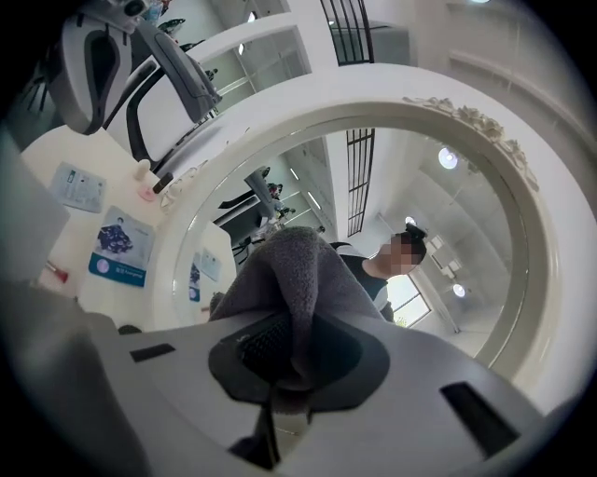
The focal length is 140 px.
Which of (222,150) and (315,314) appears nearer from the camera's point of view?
(315,314)

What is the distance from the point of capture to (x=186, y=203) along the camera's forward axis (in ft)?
0.709

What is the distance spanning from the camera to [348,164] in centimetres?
319.3

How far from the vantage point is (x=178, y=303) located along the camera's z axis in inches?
6.53

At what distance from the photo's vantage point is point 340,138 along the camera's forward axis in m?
2.505

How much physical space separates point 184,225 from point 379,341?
1.003 ft

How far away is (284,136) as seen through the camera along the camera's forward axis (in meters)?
0.268

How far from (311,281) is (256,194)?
877 millimetres

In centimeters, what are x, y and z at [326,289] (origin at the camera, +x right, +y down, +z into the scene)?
(1.7, 3.7, 9.6)

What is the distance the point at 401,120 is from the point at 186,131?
917 millimetres

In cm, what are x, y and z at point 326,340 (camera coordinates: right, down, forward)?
(1.6, 6.6, 7.7)

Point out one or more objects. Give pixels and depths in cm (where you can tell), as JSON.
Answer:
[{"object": "cloth", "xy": [294, 280], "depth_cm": 9.4}, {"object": "glass", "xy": [420, 206]}]

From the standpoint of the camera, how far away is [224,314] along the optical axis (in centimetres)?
9.6

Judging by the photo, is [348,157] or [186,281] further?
[348,157]

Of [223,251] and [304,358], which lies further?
[223,251]

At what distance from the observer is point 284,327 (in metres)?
0.082

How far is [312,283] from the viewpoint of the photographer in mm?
94

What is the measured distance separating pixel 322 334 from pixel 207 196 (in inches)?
11.65
